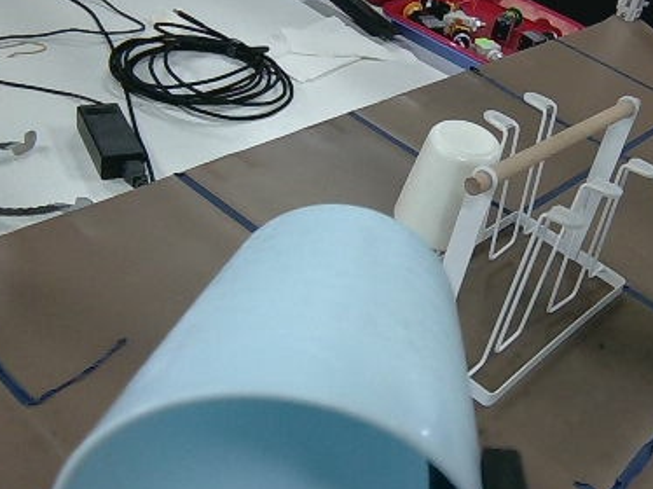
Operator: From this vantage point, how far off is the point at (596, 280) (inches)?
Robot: 30.0
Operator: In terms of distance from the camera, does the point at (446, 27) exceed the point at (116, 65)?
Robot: yes
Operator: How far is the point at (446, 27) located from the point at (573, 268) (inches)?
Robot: 25.8
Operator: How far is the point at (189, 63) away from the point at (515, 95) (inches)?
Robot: 17.3
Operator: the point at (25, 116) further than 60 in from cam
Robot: no
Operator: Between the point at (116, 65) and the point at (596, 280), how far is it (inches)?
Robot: 25.8
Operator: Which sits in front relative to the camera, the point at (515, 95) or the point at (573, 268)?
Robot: point at (573, 268)
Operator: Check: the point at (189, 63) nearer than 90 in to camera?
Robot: yes
